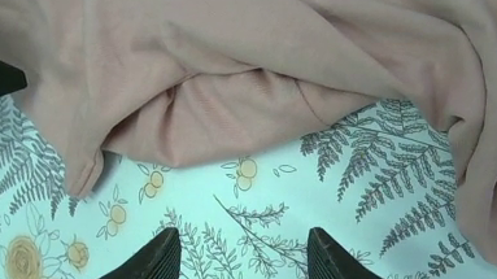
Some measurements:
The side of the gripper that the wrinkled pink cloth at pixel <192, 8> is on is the left.
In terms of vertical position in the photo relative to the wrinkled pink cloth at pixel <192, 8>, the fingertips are further down.
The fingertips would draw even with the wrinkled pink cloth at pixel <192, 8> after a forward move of 128 mm.
